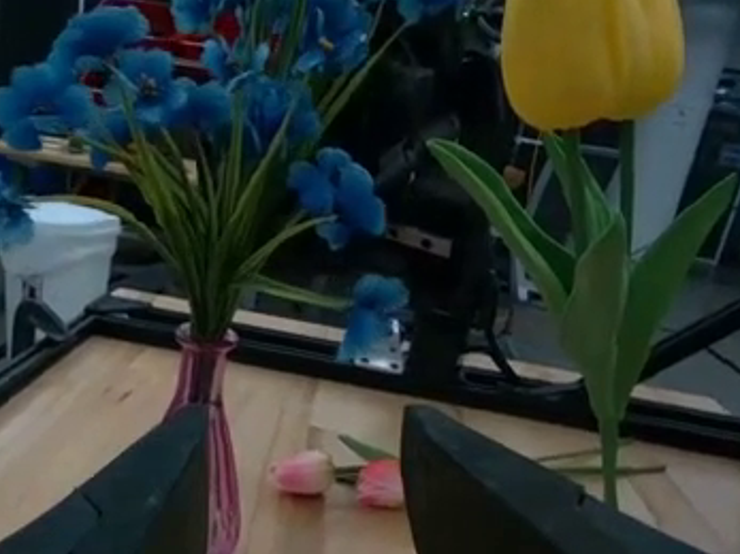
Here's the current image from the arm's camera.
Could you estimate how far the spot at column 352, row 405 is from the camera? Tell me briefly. Around 26.4 inches.
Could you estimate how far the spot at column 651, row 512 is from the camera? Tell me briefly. Around 22.9 inches.
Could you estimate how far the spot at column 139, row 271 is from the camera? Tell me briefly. Around 137.3 inches.
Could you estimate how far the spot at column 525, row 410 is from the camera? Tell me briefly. Around 28.6 inches.
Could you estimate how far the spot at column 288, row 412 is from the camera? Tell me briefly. Around 24.5 inches.
